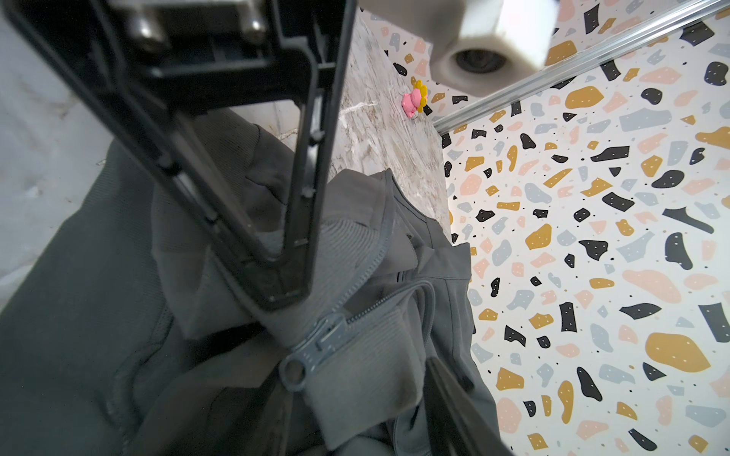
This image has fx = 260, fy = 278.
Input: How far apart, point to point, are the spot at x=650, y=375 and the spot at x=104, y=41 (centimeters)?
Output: Approximately 71.1 cm.
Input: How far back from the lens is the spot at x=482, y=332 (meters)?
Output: Approximately 0.591 m.
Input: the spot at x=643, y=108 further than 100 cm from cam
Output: No.
